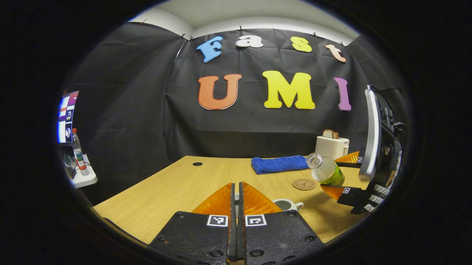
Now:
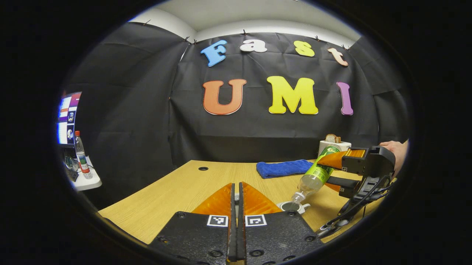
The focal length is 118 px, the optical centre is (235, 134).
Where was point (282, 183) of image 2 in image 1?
[276, 178]
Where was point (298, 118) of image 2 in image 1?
[295, 113]
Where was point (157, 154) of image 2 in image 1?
[153, 150]
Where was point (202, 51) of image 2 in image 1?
[198, 47]
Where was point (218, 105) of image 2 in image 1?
[213, 100]
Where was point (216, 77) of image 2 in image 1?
[211, 72]
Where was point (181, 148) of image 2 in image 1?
[176, 143]
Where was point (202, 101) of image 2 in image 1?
[197, 96]
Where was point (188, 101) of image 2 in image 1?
[184, 96]
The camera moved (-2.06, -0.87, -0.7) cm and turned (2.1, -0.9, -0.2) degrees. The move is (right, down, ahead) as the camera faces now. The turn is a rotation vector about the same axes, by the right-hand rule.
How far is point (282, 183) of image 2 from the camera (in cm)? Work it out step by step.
Match in image 1: (276, 178)
Lens distortion: too large to triangulate
Depth ≈ 41.1 cm
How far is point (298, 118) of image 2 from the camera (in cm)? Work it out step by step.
Match in image 1: (295, 113)
Lens distortion: too large to triangulate
Depth ≈ 66.5 cm
